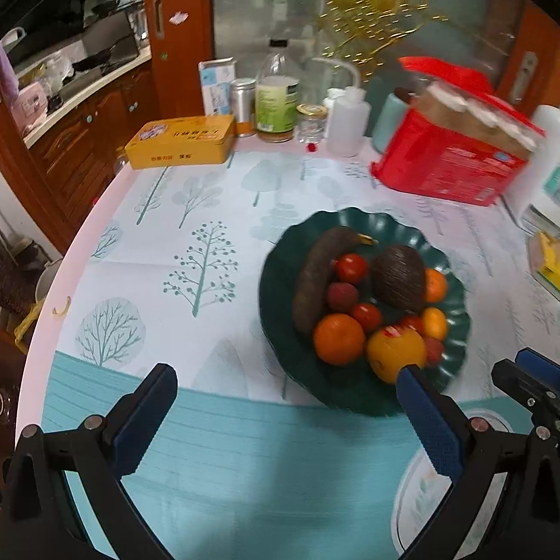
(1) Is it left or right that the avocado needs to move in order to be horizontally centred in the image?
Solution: left
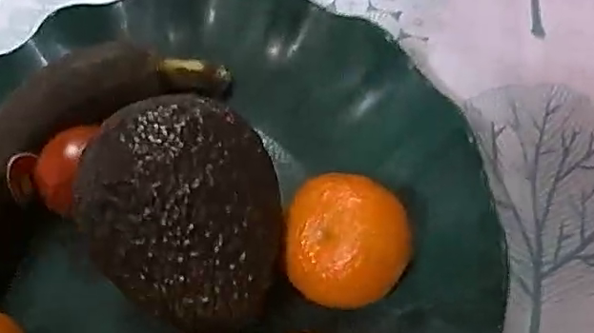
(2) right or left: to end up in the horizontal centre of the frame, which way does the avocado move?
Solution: right
